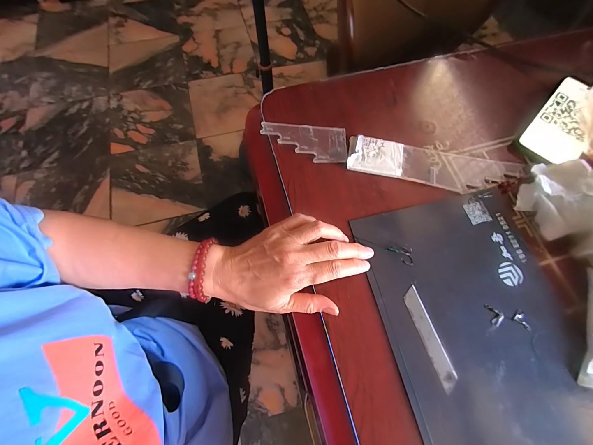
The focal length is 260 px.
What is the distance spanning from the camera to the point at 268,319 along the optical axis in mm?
1069

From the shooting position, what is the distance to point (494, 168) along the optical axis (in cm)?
36.9

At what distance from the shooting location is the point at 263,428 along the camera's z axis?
35.47 inches

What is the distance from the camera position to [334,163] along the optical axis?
14.34 inches

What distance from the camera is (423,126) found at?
0.392 m

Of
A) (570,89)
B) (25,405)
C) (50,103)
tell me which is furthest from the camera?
(50,103)

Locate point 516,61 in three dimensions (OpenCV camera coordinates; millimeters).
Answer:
(377, -276, 451)

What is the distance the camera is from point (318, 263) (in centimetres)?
27.8

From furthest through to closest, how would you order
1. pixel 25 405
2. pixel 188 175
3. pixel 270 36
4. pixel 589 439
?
pixel 270 36, pixel 188 175, pixel 589 439, pixel 25 405

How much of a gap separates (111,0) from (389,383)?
2.879 metres

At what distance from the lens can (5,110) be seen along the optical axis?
1518mm

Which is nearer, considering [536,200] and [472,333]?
[472,333]

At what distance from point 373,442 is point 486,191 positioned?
33.0cm

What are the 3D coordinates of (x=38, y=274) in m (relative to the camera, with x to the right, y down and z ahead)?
(-0.252, 0.051, 0.257)

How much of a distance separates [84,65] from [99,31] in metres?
0.338

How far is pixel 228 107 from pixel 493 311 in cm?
157.4

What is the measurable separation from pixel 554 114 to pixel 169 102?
65.15 inches

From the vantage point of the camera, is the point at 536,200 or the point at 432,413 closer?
the point at 432,413

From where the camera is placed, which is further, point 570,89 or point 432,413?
point 570,89

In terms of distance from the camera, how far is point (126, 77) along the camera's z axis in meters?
1.600

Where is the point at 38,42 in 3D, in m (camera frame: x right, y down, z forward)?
(-1.683, -1.171, 1.710)

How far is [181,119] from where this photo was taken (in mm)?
1485

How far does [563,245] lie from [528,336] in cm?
12.9
